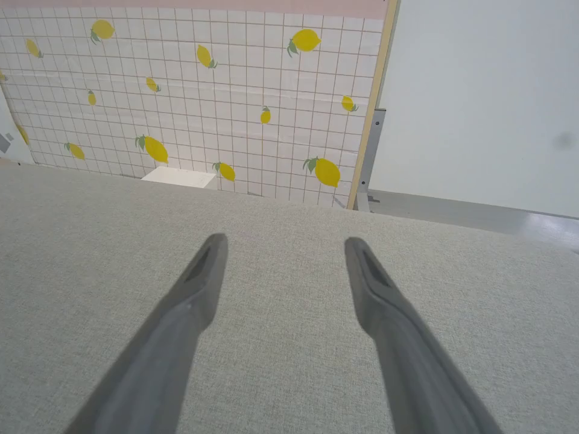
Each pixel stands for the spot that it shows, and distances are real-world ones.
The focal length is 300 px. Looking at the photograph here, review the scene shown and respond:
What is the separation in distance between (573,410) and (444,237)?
22.3 centimetres

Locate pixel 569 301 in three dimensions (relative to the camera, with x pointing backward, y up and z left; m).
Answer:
(-0.330, -0.093, -0.309)

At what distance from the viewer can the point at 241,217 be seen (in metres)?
0.406

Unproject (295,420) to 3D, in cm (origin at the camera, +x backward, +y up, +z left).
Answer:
(-20.4, -14.1, -0.5)

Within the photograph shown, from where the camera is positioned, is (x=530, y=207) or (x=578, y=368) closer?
(x=578, y=368)

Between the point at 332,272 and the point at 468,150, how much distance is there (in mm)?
937

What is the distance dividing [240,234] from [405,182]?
2.986 feet

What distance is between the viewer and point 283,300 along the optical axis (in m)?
0.288

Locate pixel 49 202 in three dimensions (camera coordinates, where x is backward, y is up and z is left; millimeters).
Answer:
(-398, 20, 339)

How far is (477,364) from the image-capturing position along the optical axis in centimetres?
25.0

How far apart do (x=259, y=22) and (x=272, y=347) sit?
31.36 inches

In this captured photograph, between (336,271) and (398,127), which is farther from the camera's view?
(398,127)

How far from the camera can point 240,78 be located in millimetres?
835

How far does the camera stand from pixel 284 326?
0.263 meters

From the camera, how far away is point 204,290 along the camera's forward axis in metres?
0.083

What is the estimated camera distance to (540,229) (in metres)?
1.128

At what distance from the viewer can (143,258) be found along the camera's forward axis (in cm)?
31.7

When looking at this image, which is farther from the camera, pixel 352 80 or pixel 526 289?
pixel 352 80

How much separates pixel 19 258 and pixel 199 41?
72.9 centimetres

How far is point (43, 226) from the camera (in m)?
0.349

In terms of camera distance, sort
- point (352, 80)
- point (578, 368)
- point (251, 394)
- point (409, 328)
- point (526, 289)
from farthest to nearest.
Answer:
point (352, 80) → point (526, 289) → point (578, 368) → point (251, 394) → point (409, 328)

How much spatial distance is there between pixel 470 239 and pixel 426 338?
41.2cm

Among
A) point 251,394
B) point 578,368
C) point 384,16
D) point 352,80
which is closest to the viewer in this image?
point 251,394
